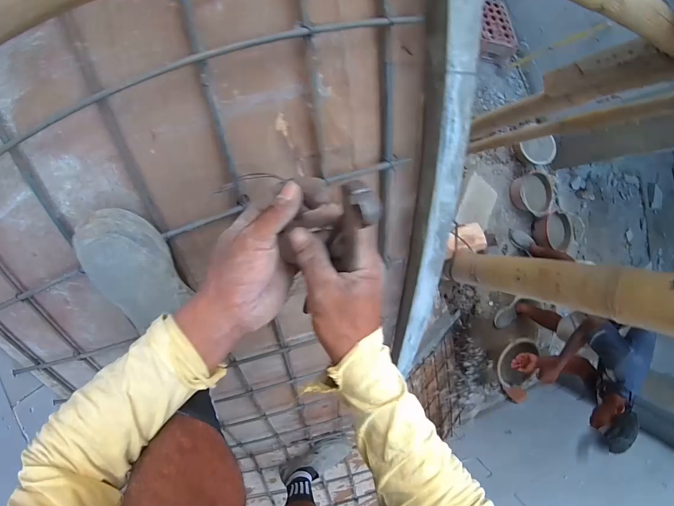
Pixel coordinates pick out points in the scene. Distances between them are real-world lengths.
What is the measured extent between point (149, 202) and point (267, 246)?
7.34 inches

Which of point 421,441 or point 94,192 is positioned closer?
point 421,441

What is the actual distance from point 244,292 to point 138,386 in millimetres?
114

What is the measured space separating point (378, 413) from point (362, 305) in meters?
0.096

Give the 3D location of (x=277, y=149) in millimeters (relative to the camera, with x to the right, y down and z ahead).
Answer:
(-65, -119, 401)

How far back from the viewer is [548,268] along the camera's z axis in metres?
0.453

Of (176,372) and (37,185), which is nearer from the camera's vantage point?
(176,372)

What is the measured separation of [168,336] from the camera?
0.255 m

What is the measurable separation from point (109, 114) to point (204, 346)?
0.798ft

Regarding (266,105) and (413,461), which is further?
(266,105)

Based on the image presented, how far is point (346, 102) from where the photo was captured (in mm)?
391

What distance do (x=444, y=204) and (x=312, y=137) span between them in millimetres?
191

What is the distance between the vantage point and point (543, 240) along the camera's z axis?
1.983m

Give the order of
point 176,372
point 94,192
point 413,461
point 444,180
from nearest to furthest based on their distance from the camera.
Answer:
point 176,372 < point 413,461 < point 94,192 < point 444,180

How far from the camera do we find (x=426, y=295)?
60.8cm

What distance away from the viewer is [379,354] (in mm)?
299

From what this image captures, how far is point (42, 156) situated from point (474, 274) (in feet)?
2.338

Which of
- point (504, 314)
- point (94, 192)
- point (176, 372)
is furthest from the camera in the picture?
point (504, 314)

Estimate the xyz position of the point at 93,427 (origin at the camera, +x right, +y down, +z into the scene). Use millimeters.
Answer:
(-188, 134, 212)

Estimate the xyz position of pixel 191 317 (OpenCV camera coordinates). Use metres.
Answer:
(-0.112, 0.049, 0.261)

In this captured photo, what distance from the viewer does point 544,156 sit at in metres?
1.875

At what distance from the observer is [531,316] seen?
2.068 m

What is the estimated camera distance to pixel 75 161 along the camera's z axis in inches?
12.02
